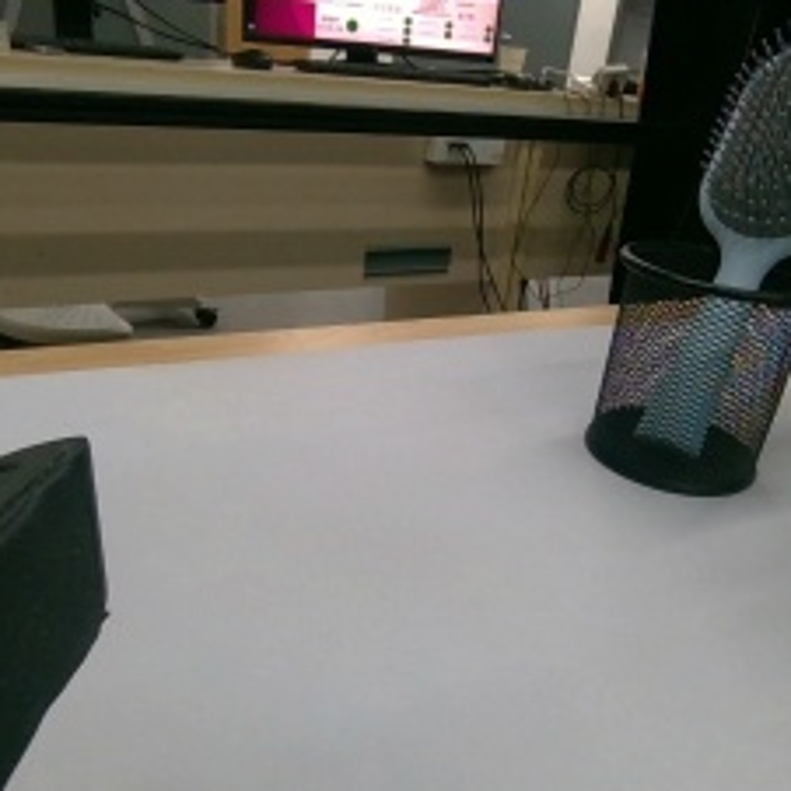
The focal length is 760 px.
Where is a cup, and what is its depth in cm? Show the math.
Location: (701, 348)
Endpoints: (664, 486), (718, 287)
Size in the image = √((718 − 664)² + (486 − 287)²) = 206 px
Actual size ≈ 9.3 cm
Distance = focal length × actual size / size in the image = 760 × 9.3 / 206 = 34.3 cm
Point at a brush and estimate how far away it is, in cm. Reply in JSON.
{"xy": [789, 166], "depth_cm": 34.7}
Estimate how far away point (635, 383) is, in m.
0.351
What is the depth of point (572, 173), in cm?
170.8
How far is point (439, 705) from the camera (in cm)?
22.3
